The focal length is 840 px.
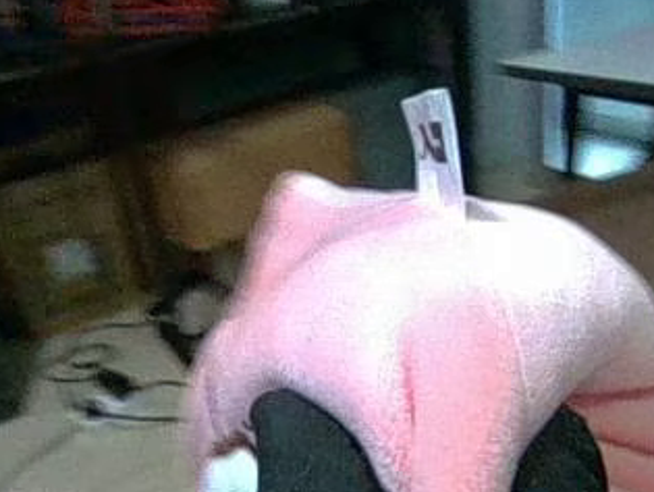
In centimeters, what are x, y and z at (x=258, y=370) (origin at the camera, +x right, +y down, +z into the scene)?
(-0.7, 1.4, 9.1)

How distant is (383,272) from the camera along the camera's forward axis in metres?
0.083

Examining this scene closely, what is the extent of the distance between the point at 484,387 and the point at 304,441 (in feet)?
0.055

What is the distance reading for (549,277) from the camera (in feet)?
0.269

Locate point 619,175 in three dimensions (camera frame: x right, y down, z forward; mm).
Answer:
(252, -59, 728)

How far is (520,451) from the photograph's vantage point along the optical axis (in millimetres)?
70

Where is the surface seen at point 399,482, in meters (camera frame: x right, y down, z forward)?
(0.006, 0.019, 0.067)

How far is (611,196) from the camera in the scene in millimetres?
703

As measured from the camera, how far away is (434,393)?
71 millimetres

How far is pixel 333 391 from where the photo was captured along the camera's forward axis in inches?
3.01

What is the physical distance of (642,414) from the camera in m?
0.115

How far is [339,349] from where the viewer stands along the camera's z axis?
3.08 inches

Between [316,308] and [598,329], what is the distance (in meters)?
0.029

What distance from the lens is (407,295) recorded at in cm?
7.9
